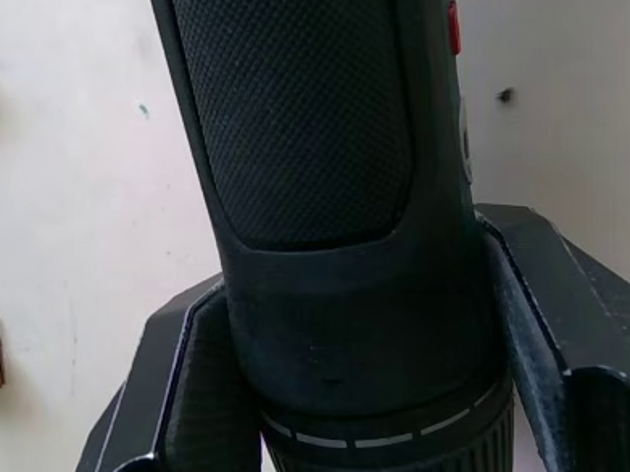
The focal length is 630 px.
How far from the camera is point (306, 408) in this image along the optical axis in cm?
7.6

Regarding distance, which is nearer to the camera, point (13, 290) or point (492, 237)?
point (492, 237)

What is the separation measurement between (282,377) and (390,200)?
2.6 cm

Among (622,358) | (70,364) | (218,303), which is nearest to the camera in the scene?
(622,358)

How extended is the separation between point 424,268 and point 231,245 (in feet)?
0.07

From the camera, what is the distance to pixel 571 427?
6.1 centimetres

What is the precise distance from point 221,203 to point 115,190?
0.10 meters

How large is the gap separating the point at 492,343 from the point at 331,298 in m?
0.02

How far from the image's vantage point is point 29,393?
7.80 inches

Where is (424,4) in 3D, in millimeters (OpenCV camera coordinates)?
(11, -23, 62)

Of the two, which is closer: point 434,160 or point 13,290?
point 434,160

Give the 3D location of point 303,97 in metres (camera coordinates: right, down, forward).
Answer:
(-0.001, -0.014, 0.062)

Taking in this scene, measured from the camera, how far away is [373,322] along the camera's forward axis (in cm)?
7.0

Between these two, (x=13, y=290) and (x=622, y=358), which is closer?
(x=622, y=358)

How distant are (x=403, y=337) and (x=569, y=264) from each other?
0.02m

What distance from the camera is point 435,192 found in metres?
0.07

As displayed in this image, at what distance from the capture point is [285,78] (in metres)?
0.06

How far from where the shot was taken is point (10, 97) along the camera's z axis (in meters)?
0.17

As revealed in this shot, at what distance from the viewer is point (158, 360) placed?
74 mm

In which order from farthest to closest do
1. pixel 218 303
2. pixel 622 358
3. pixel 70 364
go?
1. pixel 70 364
2. pixel 218 303
3. pixel 622 358

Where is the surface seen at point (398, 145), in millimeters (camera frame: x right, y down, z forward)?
(9, -9, 64)

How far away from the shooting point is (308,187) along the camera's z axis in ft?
0.21

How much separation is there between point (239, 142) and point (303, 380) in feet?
0.10
